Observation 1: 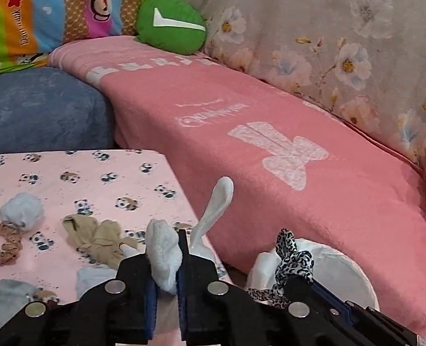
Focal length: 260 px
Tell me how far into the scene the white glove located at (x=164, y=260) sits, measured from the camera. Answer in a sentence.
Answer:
Seen from the camera, the white glove located at (x=164, y=260) lies at a depth of 9.3 cm.
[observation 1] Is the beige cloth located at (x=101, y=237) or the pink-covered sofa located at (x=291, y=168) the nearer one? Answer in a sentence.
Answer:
When the beige cloth located at (x=101, y=237) and the pink-covered sofa located at (x=291, y=168) are compared by distance to the camera, the closer is the beige cloth.
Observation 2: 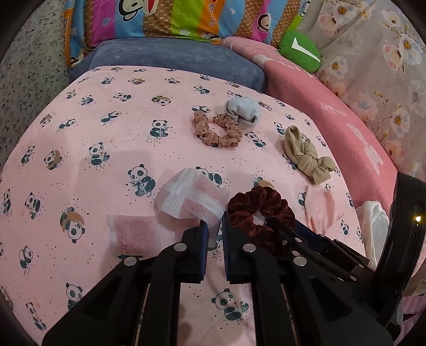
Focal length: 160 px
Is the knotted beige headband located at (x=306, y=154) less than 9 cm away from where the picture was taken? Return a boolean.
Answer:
false
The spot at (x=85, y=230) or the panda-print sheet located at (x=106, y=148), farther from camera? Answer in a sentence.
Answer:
For the spot at (x=85, y=230) versus the panda-print sheet located at (x=106, y=148), the deeper object is the panda-print sheet located at (x=106, y=148).
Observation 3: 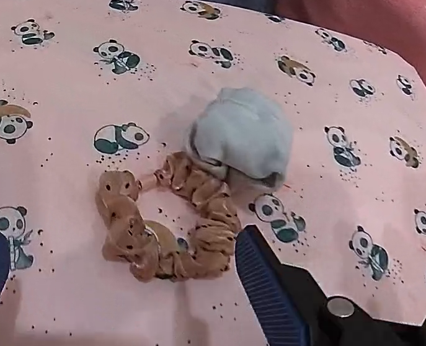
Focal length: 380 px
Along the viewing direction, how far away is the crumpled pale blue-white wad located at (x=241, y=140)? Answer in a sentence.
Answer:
From the lens, the crumpled pale blue-white wad located at (x=241, y=140) is about 18.7 cm away.
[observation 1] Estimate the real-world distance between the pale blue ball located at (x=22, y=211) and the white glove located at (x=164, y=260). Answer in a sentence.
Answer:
The white glove located at (x=164, y=260) lies at a distance from the pale blue ball located at (x=22, y=211) of about 28.2 cm.
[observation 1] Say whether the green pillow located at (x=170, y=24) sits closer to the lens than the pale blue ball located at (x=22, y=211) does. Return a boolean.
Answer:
false
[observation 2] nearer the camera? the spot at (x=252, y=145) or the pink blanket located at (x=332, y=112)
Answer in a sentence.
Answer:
Measured from the camera, the closer of the spot at (x=252, y=145) and the pink blanket located at (x=332, y=112) is the spot at (x=252, y=145).
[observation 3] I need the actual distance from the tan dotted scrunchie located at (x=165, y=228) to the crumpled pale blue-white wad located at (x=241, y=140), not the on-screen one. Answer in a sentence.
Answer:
As the crow flies, the tan dotted scrunchie located at (x=165, y=228) to the crumpled pale blue-white wad located at (x=241, y=140) is 5.9 cm.
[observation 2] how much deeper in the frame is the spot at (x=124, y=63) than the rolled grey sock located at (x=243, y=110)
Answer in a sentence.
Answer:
The difference in camera distance, the spot at (x=124, y=63) minus the rolled grey sock located at (x=243, y=110), is 10.6 cm.
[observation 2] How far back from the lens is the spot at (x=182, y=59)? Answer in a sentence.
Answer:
The camera sees the spot at (x=182, y=59) at a depth of 42.3 cm.
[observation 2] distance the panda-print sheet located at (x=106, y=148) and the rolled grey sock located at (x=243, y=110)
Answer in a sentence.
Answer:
The Euclidean distance from the panda-print sheet located at (x=106, y=148) to the rolled grey sock located at (x=243, y=110) measures 19.1 cm.
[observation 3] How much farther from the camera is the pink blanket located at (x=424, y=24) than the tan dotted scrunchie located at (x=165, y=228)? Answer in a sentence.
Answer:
The depth of the pink blanket located at (x=424, y=24) minus the depth of the tan dotted scrunchie located at (x=165, y=228) comes out to 22.6 cm.
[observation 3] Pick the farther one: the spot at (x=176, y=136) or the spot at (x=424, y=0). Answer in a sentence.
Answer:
Of the spot at (x=176, y=136) and the spot at (x=424, y=0), the more remote from the camera is the spot at (x=424, y=0).
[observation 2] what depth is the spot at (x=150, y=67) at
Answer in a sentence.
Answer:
The spot at (x=150, y=67) lies at roughly 32.0 cm from the camera.
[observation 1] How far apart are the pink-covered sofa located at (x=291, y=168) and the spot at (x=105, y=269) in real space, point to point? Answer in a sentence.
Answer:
Measured in 3D, the distance from the pink-covered sofa located at (x=291, y=168) to the spot at (x=105, y=269) is 42.4 cm.
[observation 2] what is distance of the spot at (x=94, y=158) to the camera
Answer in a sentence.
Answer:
Along the camera's viewing axis, the spot at (x=94, y=158) is 15.3 cm out.
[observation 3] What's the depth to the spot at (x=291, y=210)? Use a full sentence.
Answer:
The camera's distance to the spot at (x=291, y=210) comes out to 22.4 cm.
